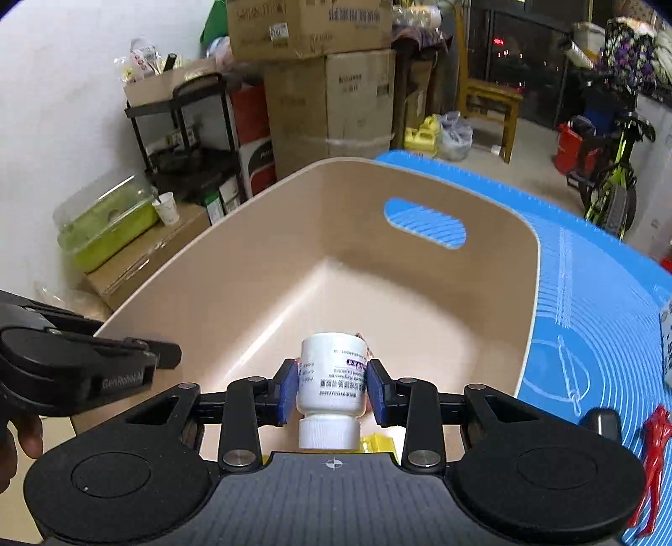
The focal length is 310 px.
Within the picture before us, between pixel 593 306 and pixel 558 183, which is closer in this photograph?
pixel 593 306

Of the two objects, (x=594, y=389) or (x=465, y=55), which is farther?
(x=465, y=55)

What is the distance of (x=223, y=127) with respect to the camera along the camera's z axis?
86.2 centimetres

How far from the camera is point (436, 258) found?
0.290m

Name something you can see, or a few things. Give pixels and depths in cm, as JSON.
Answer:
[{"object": "white pill bottle", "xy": [332, 386], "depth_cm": 12.0}]

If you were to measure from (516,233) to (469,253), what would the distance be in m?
0.053

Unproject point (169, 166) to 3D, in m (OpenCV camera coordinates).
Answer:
(-0.567, -0.435, 0.885)

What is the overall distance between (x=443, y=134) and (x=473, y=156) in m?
0.300

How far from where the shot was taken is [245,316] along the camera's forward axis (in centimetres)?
26.7

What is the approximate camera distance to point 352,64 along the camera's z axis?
723 millimetres

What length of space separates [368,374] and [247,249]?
158 mm

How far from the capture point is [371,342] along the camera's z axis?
11.21 inches

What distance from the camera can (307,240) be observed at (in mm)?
304

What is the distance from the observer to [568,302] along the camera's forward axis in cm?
31.3

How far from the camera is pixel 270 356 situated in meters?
0.272

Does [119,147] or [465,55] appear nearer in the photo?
[119,147]

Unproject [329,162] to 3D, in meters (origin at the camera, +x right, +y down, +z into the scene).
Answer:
(-0.007, -0.121, 0.268)

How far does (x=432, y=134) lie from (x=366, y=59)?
63.4 centimetres
